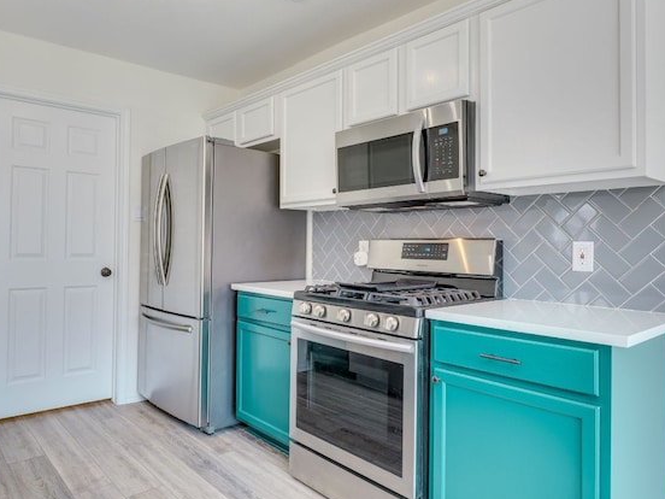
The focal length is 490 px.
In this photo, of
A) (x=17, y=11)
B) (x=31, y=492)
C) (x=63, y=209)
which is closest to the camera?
(x=31, y=492)

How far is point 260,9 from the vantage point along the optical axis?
264 centimetres

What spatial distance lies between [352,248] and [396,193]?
31.2 inches

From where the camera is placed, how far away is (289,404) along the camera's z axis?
2494mm

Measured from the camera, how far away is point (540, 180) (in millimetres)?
1867

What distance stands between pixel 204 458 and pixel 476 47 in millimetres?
2370

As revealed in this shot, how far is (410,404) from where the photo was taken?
1.87 metres

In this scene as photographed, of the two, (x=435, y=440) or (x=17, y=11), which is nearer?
(x=435, y=440)

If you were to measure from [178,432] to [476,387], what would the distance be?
1936mm

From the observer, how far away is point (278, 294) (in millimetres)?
2617

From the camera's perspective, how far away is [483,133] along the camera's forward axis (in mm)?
2025

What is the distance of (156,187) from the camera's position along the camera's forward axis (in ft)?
10.7

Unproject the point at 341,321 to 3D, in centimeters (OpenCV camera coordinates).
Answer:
(4, 31, 211)

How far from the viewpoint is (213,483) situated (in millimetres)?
2285

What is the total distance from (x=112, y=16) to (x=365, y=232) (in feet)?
6.23

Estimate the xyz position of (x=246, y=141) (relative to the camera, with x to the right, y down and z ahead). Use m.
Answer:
(-0.59, -0.73, 3.31)

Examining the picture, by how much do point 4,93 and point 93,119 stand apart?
543 mm

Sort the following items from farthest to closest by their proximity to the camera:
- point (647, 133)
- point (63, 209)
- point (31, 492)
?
point (63, 209) → point (31, 492) → point (647, 133)

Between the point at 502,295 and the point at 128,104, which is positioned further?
the point at 128,104

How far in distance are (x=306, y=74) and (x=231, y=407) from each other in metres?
2.04

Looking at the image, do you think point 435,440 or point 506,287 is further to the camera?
point 506,287

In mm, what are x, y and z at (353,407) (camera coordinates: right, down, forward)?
(89, 678, 2096)

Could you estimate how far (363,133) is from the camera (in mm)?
2446
